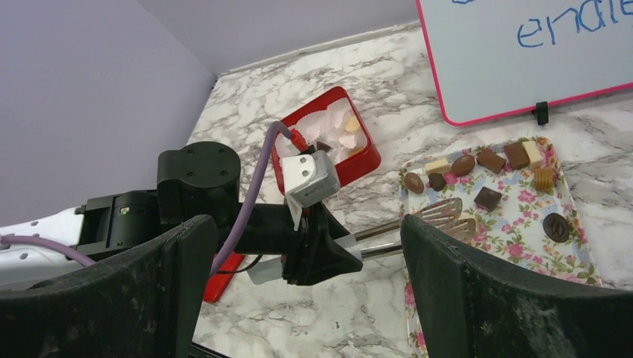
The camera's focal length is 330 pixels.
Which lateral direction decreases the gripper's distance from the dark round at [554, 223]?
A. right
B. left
A.
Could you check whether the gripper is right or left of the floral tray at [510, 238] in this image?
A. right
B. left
B.
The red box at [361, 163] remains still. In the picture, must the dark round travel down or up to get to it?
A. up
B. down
A.
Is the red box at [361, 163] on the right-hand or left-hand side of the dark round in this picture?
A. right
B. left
B.
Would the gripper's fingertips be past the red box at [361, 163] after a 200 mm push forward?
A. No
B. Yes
A.
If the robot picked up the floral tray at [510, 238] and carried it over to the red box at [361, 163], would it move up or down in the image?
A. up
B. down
A.
